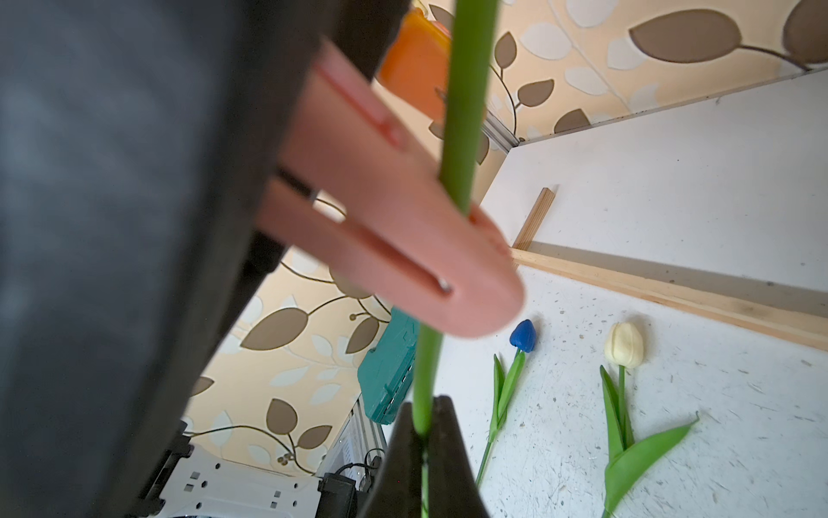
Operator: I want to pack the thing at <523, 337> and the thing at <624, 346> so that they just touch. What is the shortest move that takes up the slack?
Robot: 106 millimeters
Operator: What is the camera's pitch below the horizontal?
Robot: 22 deg
